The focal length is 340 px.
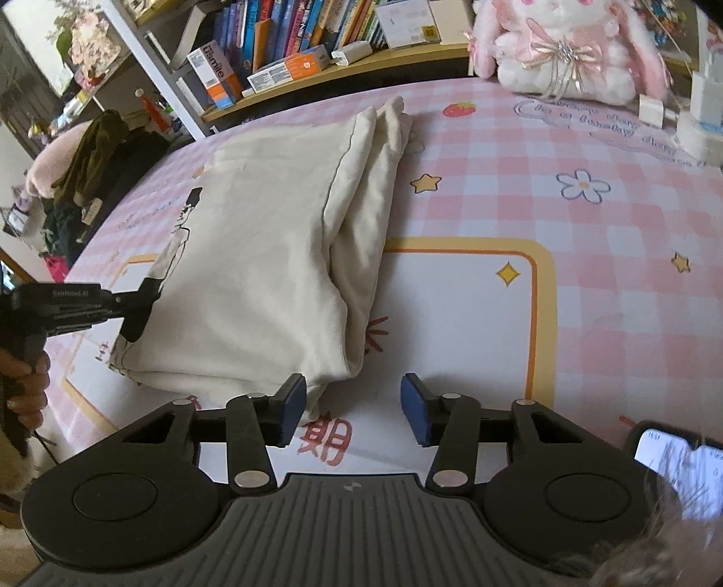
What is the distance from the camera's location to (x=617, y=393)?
120 mm

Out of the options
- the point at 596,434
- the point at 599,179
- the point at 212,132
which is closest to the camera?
the point at 596,434

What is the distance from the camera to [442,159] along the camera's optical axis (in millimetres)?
266

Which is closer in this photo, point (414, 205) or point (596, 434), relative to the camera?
point (596, 434)

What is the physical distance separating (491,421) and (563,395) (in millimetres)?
80

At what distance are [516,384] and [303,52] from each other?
574mm

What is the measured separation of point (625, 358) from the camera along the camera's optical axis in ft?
0.416

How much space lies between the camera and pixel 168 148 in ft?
2.430

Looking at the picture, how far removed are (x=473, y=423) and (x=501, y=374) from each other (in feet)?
0.280

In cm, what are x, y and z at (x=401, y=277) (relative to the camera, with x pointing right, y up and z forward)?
(3.2, 1.5, 20.9)

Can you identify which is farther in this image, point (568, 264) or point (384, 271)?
point (384, 271)

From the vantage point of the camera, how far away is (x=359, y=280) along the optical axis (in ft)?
0.675

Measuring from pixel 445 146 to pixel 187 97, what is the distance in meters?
0.613

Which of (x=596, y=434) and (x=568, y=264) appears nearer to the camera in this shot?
(x=596, y=434)

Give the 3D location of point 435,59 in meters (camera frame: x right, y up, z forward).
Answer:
(0.121, 0.346, 0.382)

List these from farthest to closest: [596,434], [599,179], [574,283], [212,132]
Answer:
[212,132] → [599,179] → [574,283] → [596,434]

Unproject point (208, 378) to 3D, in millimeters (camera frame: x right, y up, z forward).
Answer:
(-93, -50, 202)

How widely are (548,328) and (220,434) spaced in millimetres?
158

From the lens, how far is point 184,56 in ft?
1.593

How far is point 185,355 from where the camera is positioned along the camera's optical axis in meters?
0.213

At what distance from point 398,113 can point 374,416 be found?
278mm

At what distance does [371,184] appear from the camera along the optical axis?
25.2 cm

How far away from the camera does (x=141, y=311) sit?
0.262 metres
